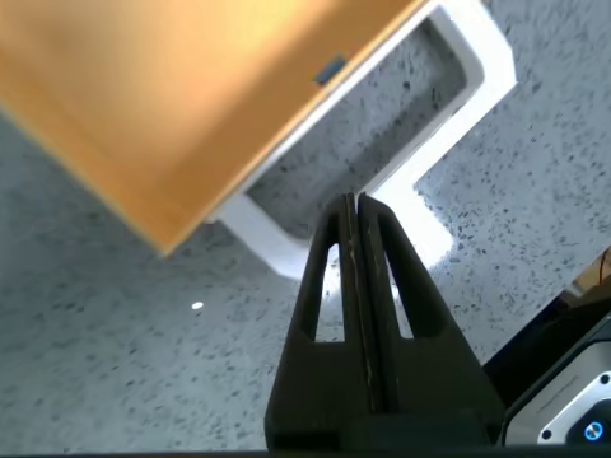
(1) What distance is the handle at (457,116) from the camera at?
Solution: 7.3 in.
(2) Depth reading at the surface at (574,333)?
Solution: 12.6 in.
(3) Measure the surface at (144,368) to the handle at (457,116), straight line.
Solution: 7.9 in.
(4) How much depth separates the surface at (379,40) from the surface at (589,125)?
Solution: 3.2 in.
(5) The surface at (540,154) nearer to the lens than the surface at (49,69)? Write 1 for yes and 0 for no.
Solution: 0
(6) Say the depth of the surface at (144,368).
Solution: 8.7 in.
